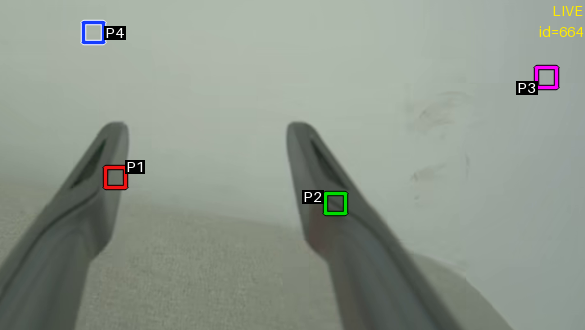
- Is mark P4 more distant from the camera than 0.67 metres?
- No
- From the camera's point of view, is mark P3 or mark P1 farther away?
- Mark P3
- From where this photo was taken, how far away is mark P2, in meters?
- 0.083 metres
